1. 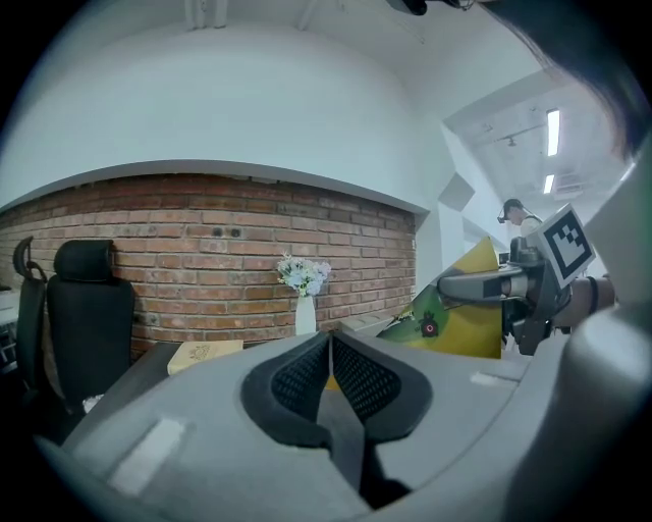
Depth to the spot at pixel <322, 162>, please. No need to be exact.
56 centimetres
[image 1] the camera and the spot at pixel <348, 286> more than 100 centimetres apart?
no
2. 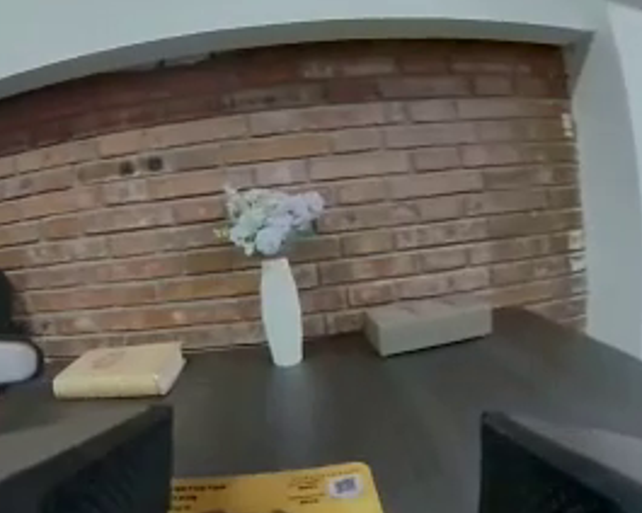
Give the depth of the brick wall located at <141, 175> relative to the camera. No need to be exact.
78 centimetres
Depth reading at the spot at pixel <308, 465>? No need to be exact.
41 centimetres
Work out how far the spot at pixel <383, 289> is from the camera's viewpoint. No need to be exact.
84 centimetres
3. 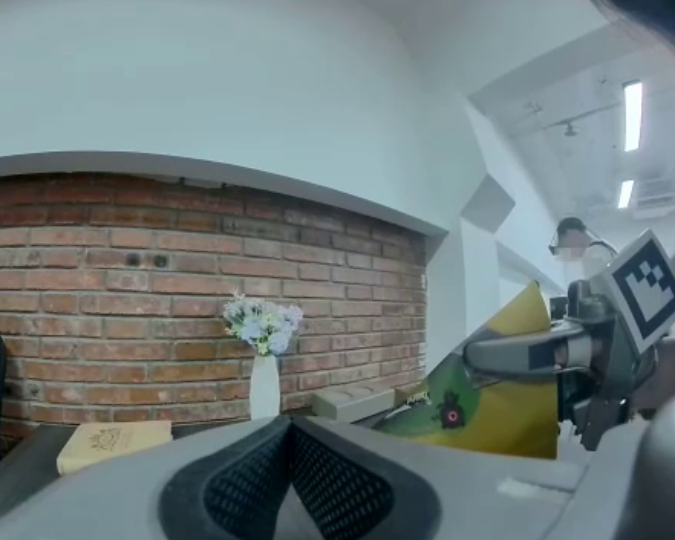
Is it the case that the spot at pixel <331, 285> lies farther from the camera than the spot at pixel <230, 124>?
yes
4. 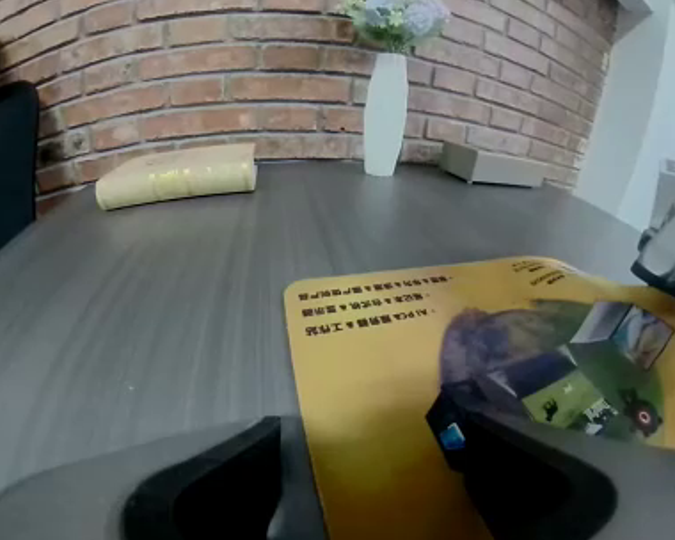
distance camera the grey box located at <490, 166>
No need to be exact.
48 centimetres
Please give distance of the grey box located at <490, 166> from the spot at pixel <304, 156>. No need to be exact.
39 centimetres
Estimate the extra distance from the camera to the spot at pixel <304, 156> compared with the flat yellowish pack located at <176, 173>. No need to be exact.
23 centimetres
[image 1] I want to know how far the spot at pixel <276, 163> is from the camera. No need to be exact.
48 centimetres
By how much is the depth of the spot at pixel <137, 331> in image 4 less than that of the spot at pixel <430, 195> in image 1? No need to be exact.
71 centimetres
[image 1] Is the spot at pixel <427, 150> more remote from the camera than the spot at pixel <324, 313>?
yes
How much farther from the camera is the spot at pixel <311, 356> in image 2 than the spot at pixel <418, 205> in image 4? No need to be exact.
39 centimetres
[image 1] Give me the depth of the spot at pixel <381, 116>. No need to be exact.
74 centimetres
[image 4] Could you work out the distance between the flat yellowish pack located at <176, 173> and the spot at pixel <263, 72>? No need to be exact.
29 centimetres
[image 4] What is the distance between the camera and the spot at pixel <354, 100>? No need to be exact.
52 centimetres
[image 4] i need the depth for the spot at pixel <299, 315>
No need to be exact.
17 centimetres
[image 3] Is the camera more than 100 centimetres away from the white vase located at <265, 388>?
no
